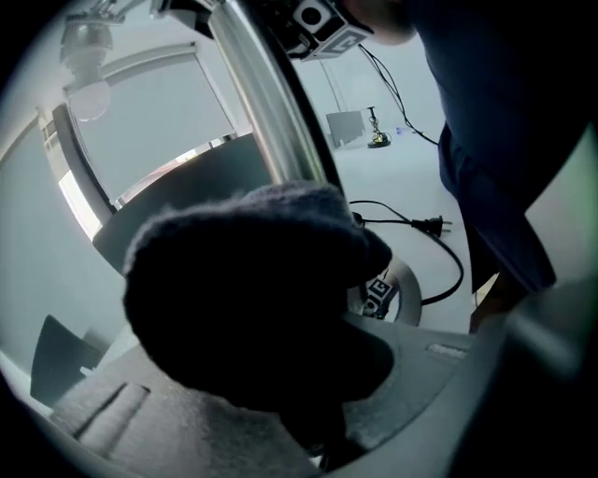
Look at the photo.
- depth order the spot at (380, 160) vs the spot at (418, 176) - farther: the spot at (380, 160)
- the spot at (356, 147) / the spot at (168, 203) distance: 0.976 m
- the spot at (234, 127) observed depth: 0.618 m
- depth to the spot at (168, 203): 0.308 m
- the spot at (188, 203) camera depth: 0.350 m
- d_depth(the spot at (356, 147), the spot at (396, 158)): 0.327 m
